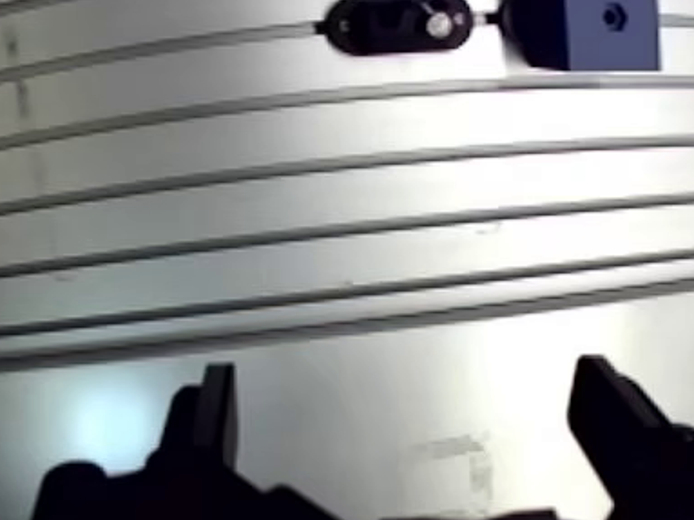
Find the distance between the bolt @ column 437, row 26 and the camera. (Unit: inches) 17.2 inches
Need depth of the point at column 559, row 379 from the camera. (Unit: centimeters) 57.5 centimeters
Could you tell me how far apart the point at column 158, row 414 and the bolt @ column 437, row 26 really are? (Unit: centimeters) 36.0 centimeters
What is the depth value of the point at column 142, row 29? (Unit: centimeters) 45.6 centimeters
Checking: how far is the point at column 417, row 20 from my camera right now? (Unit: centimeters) 46.1 centimeters
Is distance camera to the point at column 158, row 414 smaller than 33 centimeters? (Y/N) N
